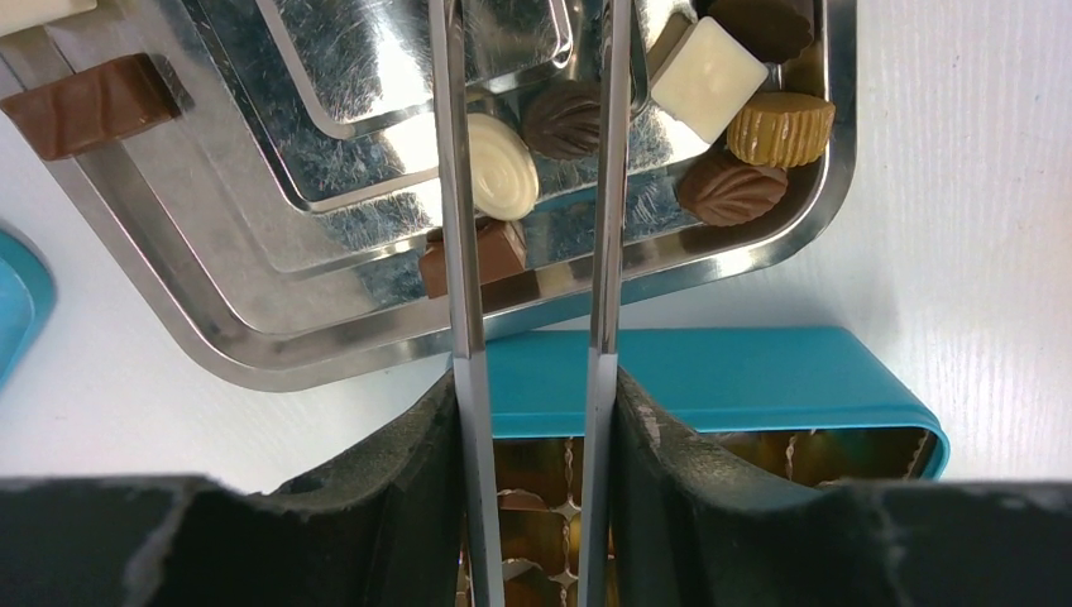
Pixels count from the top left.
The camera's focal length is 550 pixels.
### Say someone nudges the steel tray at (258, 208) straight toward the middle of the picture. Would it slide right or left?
right

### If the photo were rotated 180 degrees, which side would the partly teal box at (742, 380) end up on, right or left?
left

